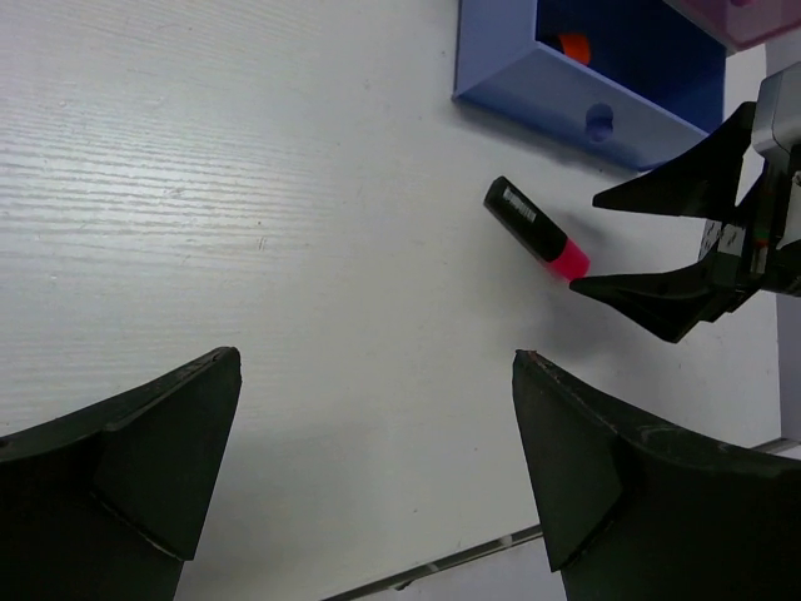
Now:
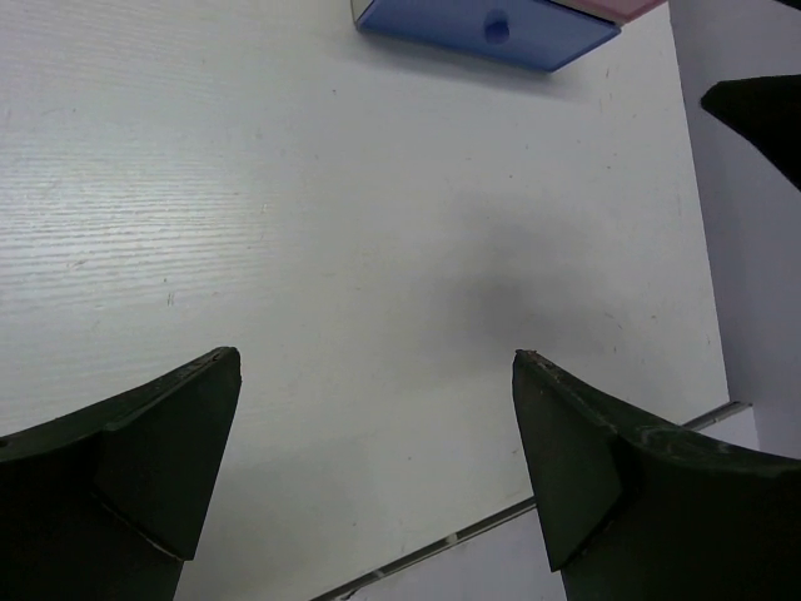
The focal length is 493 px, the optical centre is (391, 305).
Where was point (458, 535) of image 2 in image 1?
[513, 537]
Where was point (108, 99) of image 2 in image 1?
[228, 22]
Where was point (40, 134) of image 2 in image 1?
[158, 48]
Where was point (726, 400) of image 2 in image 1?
[777, 436]
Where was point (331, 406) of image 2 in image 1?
[407, 382]
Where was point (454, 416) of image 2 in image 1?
hidden
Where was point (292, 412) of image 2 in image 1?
[369, 383]
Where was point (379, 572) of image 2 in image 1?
[433, 566]
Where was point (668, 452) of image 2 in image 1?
on the gripper
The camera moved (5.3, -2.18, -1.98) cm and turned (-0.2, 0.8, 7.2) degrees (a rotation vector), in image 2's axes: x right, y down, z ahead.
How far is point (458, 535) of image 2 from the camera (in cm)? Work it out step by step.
Match in image 1: (513, 537)
Lens distortion: small
Without the rotation = (513, 537) rotated by (0.2, -0.8, -7.2) degrees = (533, 517)
Disparity in x = 533 - 458 = 75 px
Pixels from centre = 533 - 391 = 142 px
Depth = (focal length * move right - pixels from centre * move ahead) / disparity = (493 * 5.3 - 142 * (-1.98)) / 75 = (2612.9 - (-281.16)) / 75 = 2894.06 / 75 = 38.6 cm
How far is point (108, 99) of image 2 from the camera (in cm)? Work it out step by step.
Match in image 1: (228, 22)
Lens distortion: small
Without the rotation = (228, 22) rotated by (0.2, -0.8, -7.2) degrees = (185, 42)
Disparity in x = 185 - 108 = 77 px
Pixels from centre = 185 - 391 = -206 px
Depth = (focal length * move right - pixels from centre * move ahead) / disparity = (493 * 5.3 - (-206) * (-1.98)) / 77 = (2612.9 - 407.88) / 77 = 2205.02 / 77 = 28.6 cm
